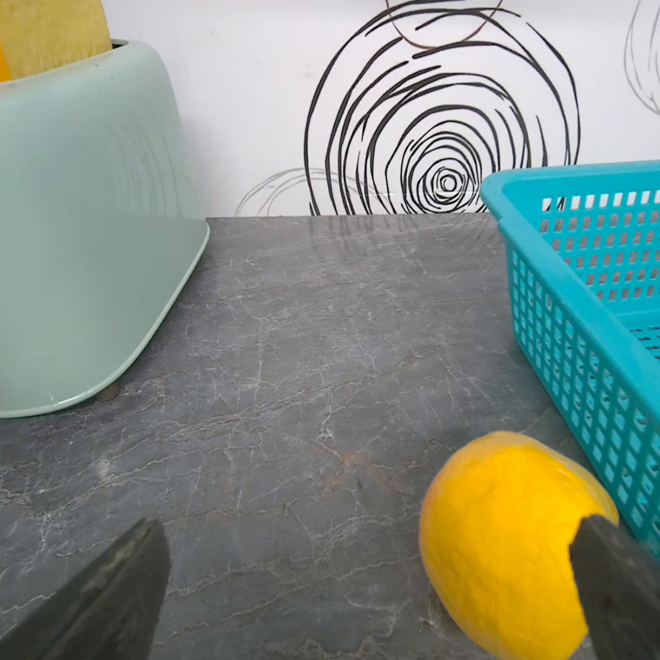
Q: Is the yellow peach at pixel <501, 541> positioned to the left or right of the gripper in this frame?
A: right
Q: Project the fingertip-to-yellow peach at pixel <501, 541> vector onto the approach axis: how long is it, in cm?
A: about 2.9 centimeters
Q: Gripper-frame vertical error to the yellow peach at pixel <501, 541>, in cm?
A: down by 4.4 centimeters
